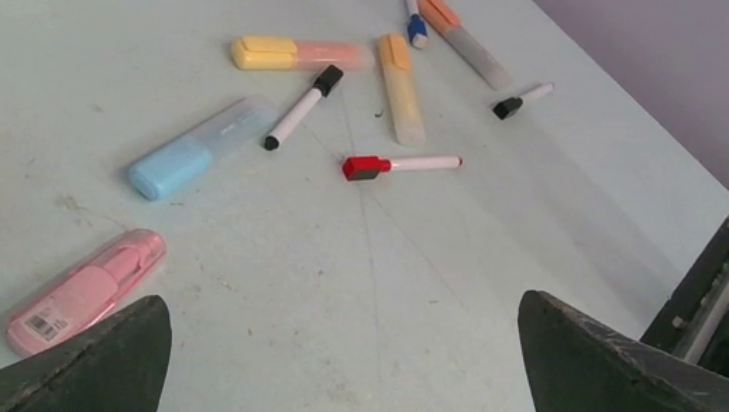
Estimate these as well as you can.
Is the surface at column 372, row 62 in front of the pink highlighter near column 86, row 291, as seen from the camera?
No.

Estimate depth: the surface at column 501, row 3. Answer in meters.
~0.685 meters.

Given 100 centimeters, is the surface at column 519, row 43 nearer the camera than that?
Yes.

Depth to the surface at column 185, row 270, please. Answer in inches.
~12.4 inches.

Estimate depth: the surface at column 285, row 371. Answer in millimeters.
~305 millimeters.

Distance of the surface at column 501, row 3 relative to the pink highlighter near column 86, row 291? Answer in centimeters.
~56.5 centimeters.

